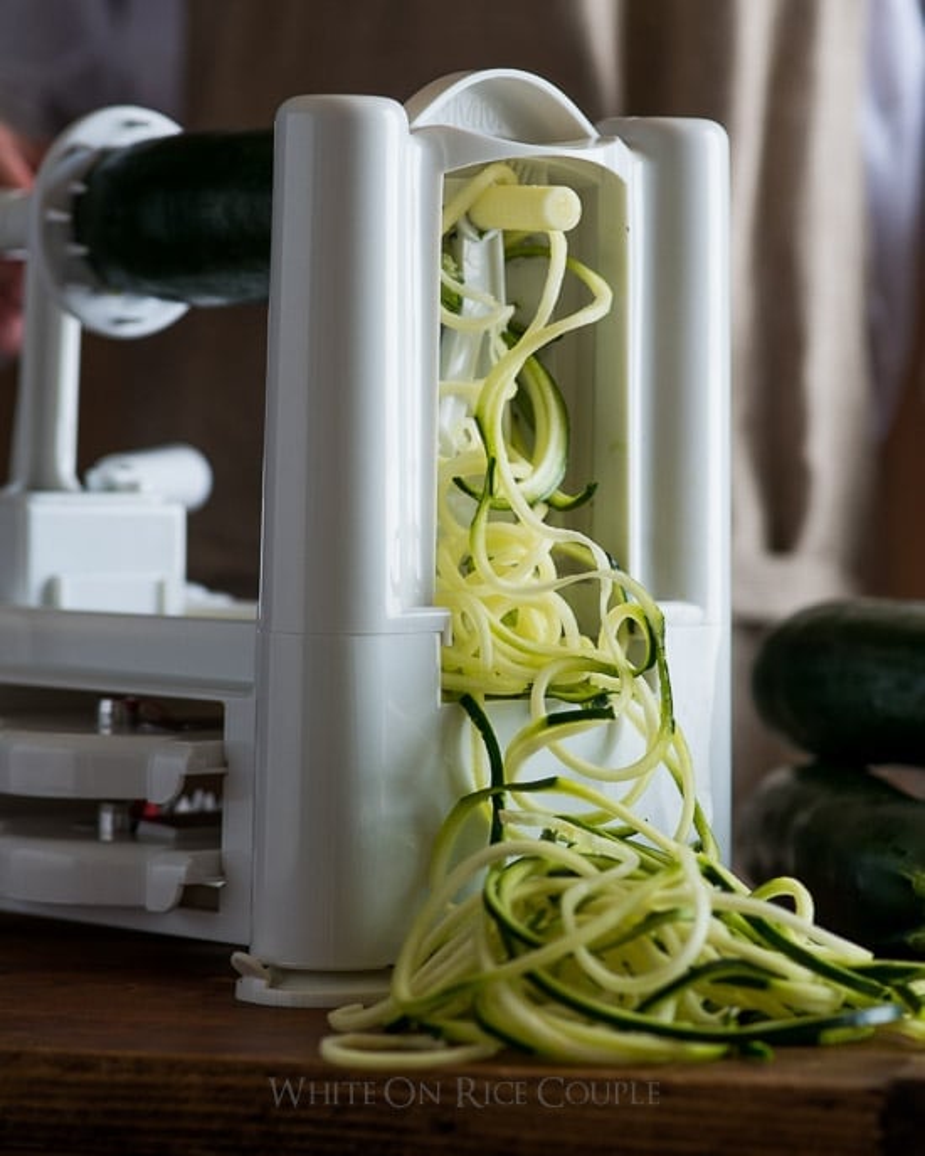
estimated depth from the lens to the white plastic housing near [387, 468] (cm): 73.4
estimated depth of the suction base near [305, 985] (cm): 73.6
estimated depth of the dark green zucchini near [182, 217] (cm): 83.8
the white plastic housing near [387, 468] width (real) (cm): 11.7
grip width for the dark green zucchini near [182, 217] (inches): 1.9
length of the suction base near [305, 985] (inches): 1.5
